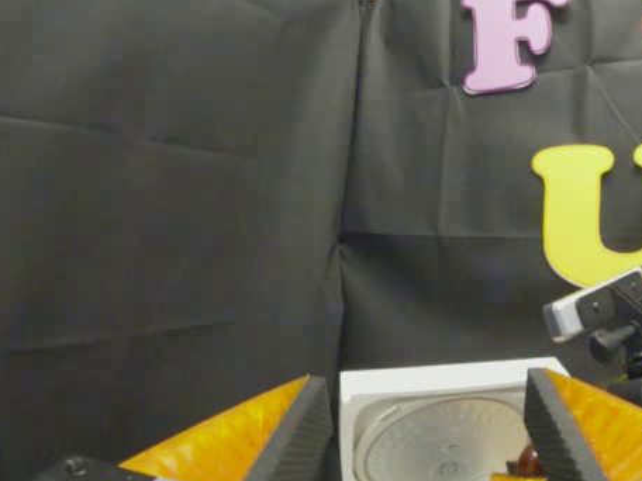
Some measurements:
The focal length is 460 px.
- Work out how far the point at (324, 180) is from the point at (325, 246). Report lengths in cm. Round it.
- 19 centimetres
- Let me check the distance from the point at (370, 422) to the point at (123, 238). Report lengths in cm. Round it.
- 60 centimetres
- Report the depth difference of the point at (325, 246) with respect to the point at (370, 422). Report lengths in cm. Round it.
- 73 centimetres
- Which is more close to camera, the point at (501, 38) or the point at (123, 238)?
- The point at (123, 238)
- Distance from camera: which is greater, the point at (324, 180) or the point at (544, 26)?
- The point at (324, 180)
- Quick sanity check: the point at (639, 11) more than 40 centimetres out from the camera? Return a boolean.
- True
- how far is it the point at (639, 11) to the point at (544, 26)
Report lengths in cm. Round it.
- 24 centimetres
